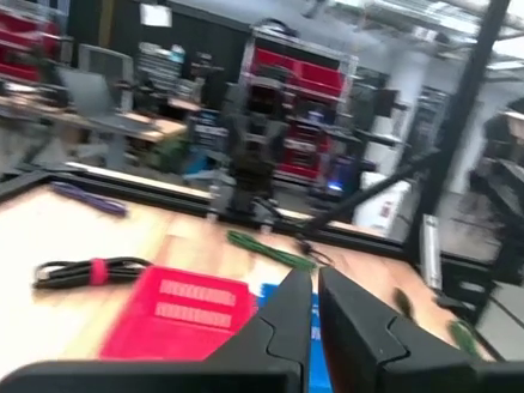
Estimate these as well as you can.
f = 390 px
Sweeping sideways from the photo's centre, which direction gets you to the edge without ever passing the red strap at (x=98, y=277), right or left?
right
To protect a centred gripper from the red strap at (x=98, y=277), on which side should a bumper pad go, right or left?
left
